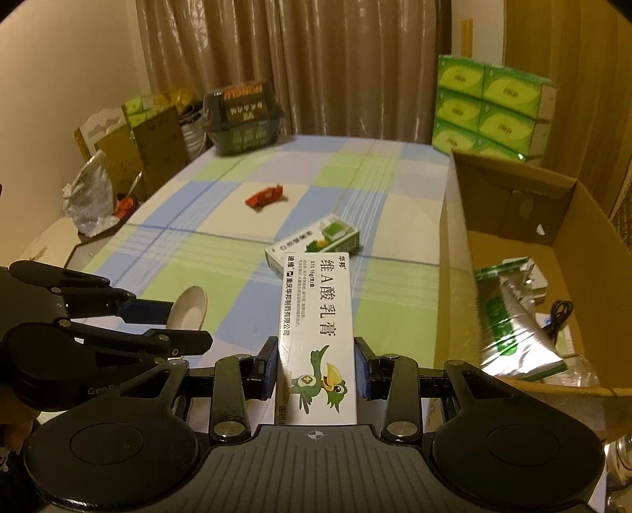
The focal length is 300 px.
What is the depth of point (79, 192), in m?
0.893
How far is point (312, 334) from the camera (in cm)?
13.3
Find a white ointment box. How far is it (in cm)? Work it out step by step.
Location: (316, 327)
Opposite edges: (278, 339), (353, 337)
Span in pixels = √((353 - 278)² + (339 - 337)²) = 75 px
True span ≈ 3.4 cm
Distance from the camera = focal length × true span / span in pixels = 300 × 3.4 / 75 = 13.6 cm
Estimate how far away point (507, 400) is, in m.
0.060
